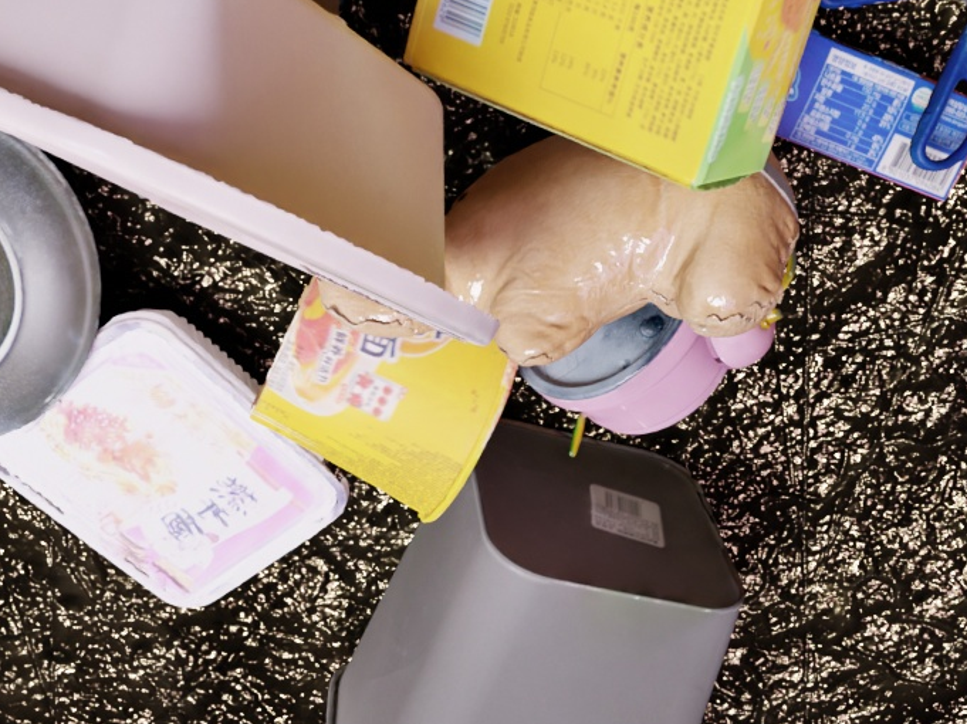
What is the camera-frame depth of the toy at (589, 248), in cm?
62.6
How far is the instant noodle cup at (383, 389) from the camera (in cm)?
68.4
